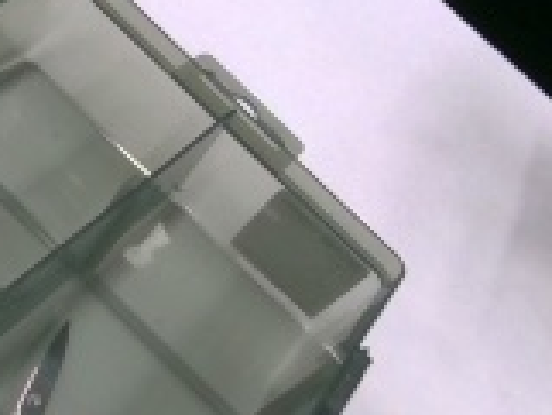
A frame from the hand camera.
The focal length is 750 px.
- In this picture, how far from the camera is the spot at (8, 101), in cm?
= 21.6
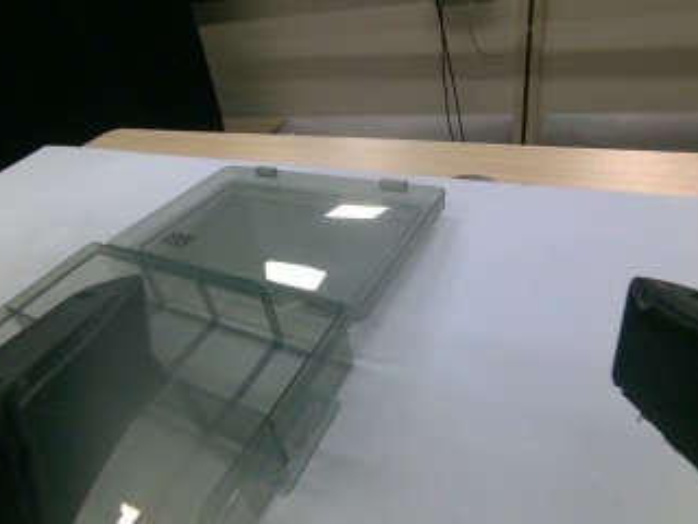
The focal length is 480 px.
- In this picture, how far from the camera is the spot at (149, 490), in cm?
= 20.9
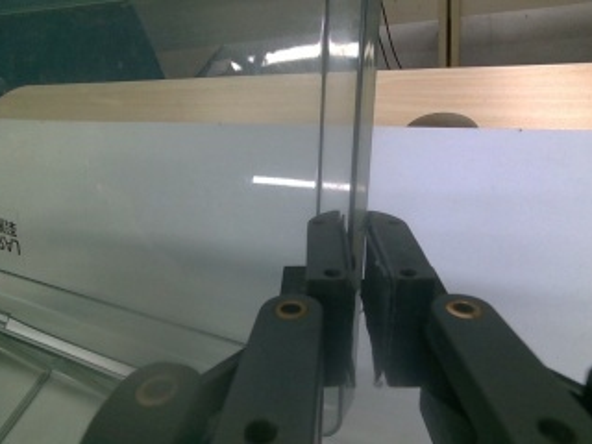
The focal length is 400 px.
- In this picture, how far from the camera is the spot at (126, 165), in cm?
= 17.6
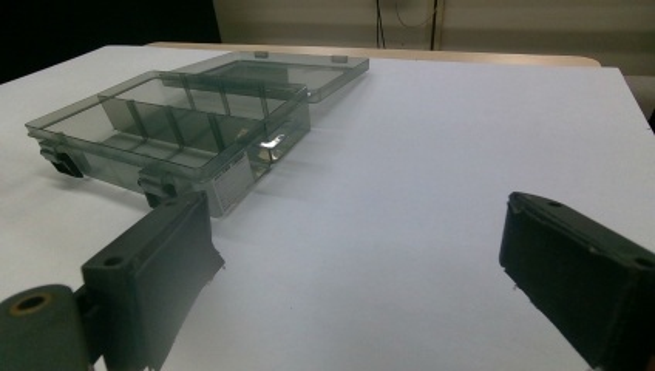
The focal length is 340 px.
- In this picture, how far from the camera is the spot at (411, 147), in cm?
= 26.3
